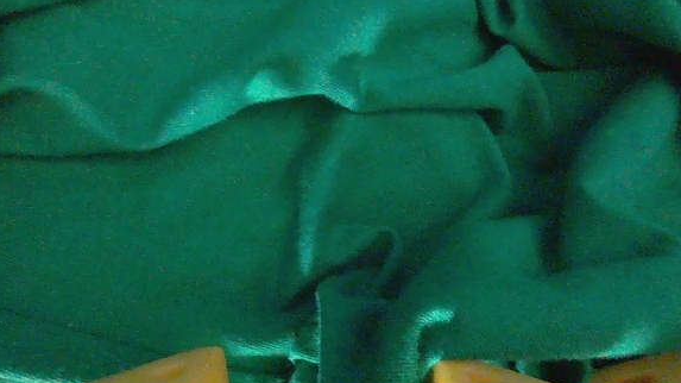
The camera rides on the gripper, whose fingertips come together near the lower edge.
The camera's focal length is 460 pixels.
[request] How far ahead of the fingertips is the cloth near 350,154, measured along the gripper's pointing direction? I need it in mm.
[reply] roughly 61 mm
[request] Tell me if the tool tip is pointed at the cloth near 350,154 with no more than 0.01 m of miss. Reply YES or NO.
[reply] NO
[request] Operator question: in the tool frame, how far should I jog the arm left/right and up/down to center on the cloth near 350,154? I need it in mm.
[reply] right: 7 mm, up: 24 mm
